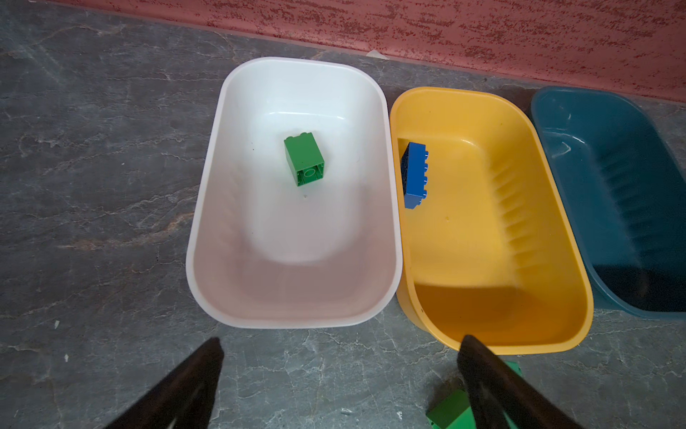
[request] Which vertical line of a 3x3 composition grid lies farther from the white tub at x=207, y=222: left or right?
[reply] Right
[request] In a horizontally flipped print of this photo, which half, right or left, should you tell a friend to check for the part of the white tub at x=207, y=222?
[reply] Right
